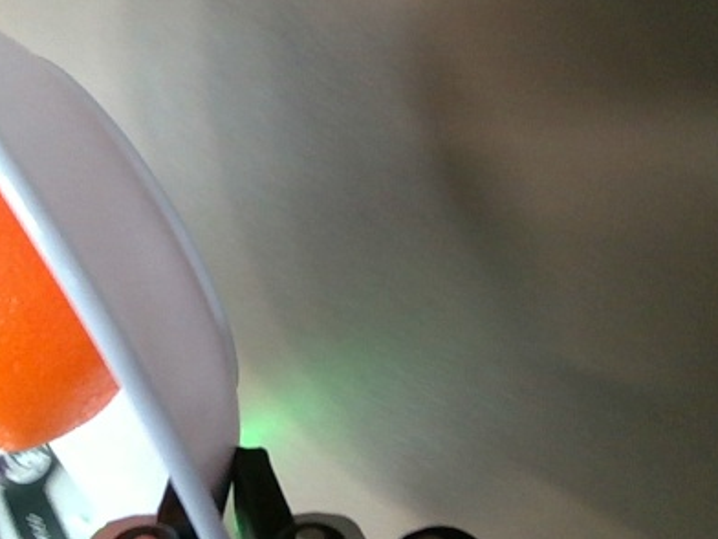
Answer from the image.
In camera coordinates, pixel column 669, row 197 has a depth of 120 millimeters.
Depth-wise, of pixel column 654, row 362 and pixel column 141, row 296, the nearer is pixel column 141, row 296.
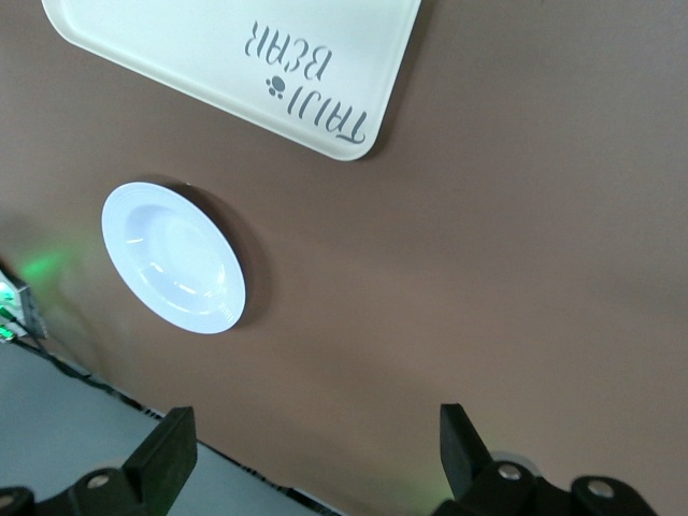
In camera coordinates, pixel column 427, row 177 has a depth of 374 millimeters.
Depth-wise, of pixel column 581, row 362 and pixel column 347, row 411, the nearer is pixel column 581, row 362.
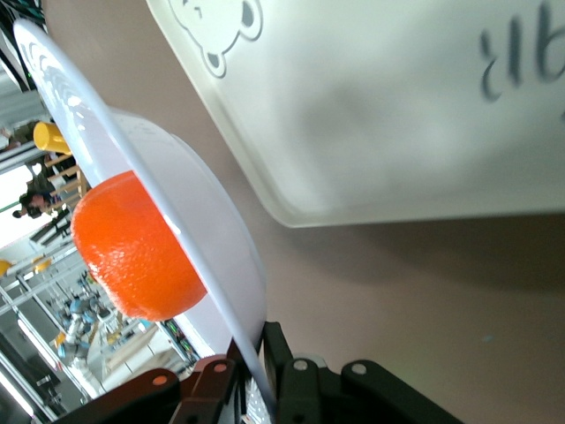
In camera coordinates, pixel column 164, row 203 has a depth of 105 millimeters.
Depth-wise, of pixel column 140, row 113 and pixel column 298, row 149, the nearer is pixel column 298, row 149.
